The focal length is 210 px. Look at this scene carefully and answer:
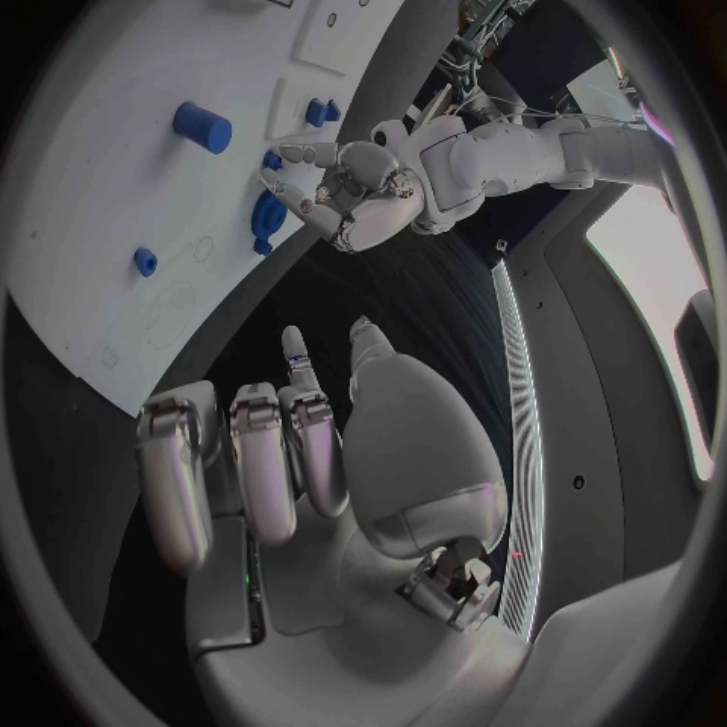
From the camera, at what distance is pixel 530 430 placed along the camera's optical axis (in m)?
1.16

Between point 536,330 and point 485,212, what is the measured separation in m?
1.48

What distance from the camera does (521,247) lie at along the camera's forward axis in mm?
2048

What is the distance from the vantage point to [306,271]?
2.822ft

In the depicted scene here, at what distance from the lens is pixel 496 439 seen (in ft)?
3.65

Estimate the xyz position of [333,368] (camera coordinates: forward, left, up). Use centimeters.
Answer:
(76.6, 9.0, -1.8)

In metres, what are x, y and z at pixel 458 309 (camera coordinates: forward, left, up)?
(1.397, -0.751, 0.320)

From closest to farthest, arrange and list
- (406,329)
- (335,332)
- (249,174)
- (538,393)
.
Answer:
(249,174)
(335,332)
(406,329)
(538,393)

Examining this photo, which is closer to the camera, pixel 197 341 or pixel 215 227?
pixel 215 227

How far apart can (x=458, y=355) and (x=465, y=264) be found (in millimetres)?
1174

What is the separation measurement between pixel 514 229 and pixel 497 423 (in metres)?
2.31

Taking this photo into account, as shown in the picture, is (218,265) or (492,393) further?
(492,393)

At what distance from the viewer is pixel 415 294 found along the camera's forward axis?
118.0cm

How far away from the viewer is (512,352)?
1.63 meters

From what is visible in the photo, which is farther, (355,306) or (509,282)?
(509,282)

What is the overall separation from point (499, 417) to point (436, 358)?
67.0 centimetres

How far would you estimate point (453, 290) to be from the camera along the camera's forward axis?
1476 millimetres

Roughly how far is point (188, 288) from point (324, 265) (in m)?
0.82

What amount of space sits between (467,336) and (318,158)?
4.691 ft

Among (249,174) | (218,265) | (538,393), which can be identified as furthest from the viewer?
(538,393)

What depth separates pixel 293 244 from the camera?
384 millimetres

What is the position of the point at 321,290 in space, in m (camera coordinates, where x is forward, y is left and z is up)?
(0.865, 0.158, 0.257)

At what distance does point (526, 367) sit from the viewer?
1431 millimetres
